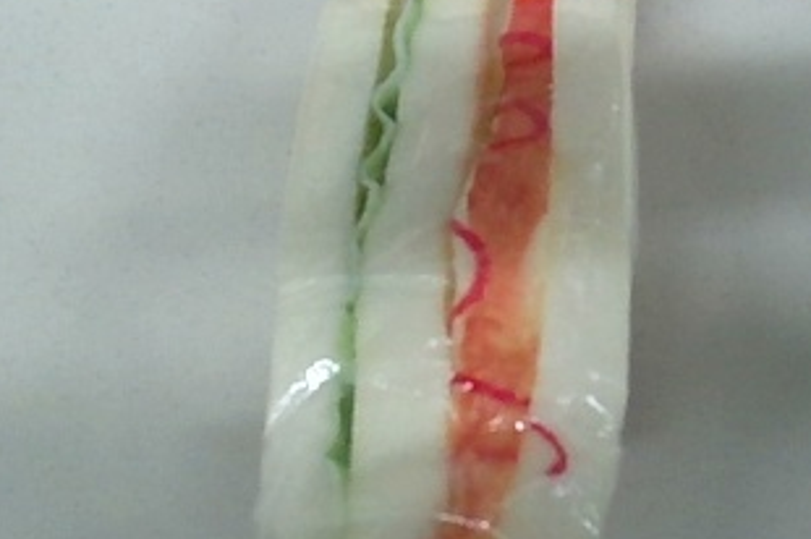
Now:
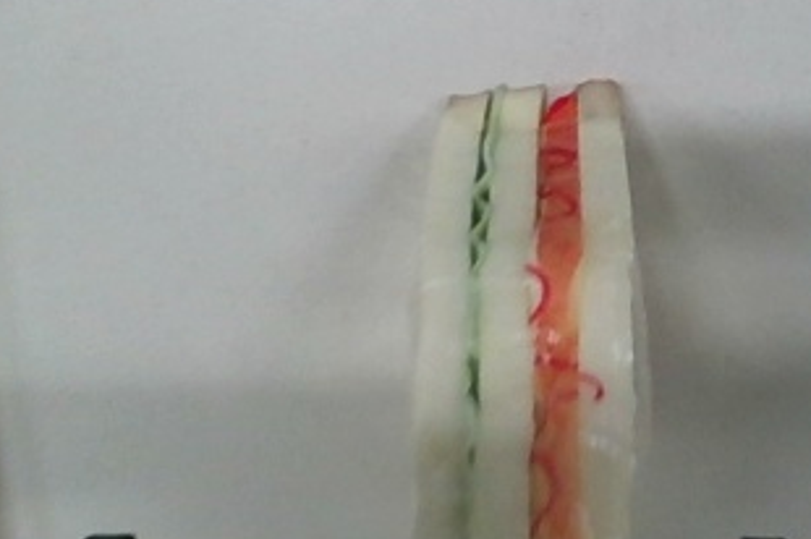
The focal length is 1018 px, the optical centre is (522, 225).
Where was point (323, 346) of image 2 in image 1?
[106, 349]
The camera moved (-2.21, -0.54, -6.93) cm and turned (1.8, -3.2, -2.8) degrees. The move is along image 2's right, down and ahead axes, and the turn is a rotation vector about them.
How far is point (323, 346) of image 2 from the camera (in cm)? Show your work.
Same point in image 1: (106, 349)
Lens distortion: small
With the camera's turn undone = (106, 349) rotated by (-1.8, 3.2, 2.8) degrees = (163, 360)
Parallax in x = 163 - 323 = -160 px
Pixels from centre = 163 - 522 = -359 px
Depth = (focal length * move right - pixels from centre * move ahead) / parallax = (1018 * (-2.21) - (-359) * (-6.93)) / (-160) = (-2249.78 - 2487.87) / (-160) = -4737.65 / (-160) = 29.6 cm
